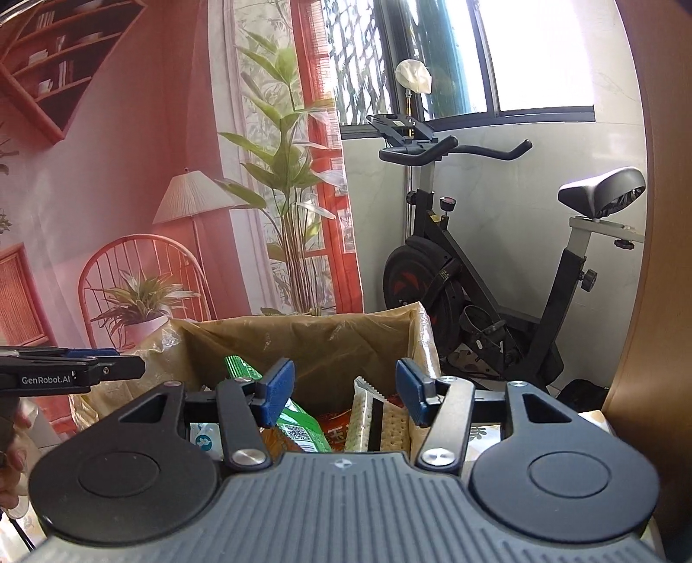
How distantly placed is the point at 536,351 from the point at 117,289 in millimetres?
1205

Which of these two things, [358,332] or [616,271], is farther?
[616,271]

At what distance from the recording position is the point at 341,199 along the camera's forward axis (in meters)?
1.011

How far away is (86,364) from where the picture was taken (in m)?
0.157

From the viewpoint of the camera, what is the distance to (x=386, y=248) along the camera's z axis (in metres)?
1.511

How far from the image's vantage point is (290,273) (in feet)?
3.275

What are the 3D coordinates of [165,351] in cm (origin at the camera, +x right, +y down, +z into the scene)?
(-20.4, 7.6, 32.6)

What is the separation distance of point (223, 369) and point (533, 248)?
1058mm

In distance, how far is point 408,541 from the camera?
36 millimetres

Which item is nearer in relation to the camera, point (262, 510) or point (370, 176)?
point (262, 510)

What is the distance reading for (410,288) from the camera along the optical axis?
125.2cm

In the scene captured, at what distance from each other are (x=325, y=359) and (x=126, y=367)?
0.193 metres

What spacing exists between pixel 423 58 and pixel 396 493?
1821mm

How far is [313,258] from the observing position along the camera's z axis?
1.021 metres

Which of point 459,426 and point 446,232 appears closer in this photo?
point 459,426

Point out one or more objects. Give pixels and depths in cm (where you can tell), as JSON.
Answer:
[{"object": "green packet", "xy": [299, 427]}, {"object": "cracker packet", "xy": [381, 422]}, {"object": "brown plastic bag", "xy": [303, 342], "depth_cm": 32.8}]

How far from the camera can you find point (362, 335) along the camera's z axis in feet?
1.023

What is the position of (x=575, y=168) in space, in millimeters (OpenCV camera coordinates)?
(714, -360, 756)
